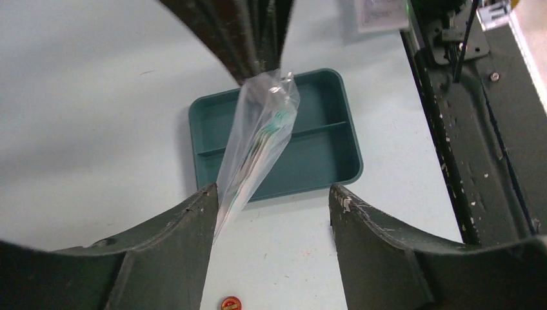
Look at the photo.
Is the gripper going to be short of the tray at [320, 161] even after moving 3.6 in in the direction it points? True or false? True
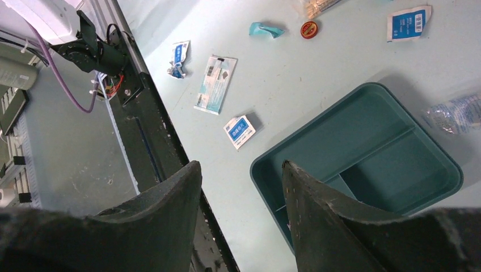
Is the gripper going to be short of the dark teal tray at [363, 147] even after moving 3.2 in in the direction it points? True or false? True
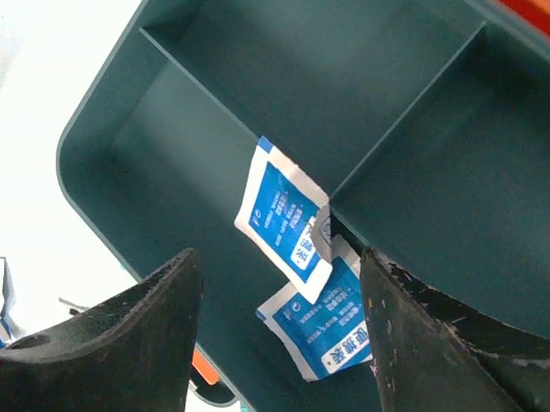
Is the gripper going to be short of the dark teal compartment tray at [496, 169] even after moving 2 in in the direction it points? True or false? False
